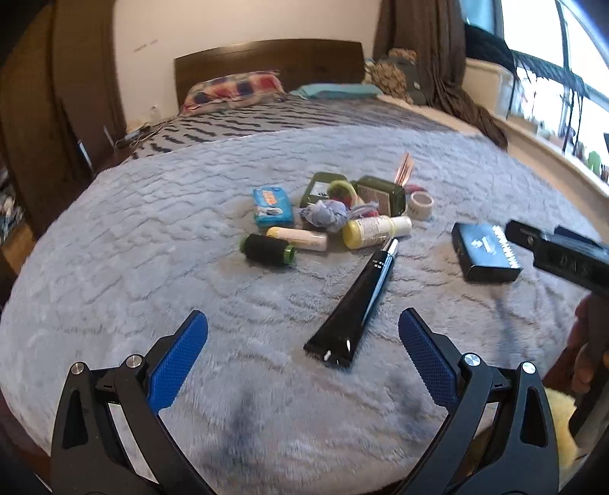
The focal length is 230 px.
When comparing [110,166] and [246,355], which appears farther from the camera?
[110,166]

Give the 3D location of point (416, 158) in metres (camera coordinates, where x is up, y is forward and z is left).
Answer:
(0.192, 0.451, -0.244)

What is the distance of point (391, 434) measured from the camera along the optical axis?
113 mm

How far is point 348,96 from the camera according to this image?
49.88 inches

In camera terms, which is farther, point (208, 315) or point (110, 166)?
point (110, 166)

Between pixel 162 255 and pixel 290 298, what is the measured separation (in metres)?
0.167

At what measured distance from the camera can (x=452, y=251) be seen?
231 mm

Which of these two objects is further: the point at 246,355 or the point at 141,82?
the point at 141,82

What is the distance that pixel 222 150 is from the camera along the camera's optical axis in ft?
1.734

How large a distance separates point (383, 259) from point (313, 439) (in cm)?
16.4

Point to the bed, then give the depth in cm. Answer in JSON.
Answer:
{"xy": [152, 236], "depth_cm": 27.3}

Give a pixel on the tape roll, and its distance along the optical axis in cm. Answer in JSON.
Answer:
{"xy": [421, 204], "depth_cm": 26.8}

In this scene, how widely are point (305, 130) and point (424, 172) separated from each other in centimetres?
36.7

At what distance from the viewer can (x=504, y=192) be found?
35.8 centimetres

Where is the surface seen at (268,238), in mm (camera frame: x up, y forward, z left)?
(7, 233, 37)

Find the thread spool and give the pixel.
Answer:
(268, 249)

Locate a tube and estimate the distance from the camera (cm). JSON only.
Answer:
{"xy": [353, 304], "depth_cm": 18.1}

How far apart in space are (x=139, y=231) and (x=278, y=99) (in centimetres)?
126.5

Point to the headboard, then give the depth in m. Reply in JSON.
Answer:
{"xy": [266, 63], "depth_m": 1.340}

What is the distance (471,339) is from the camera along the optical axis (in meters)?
0.152

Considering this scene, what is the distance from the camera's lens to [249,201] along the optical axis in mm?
333

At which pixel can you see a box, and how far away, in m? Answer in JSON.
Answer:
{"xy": [484, 251], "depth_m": 0.193}

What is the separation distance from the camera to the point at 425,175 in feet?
1.248
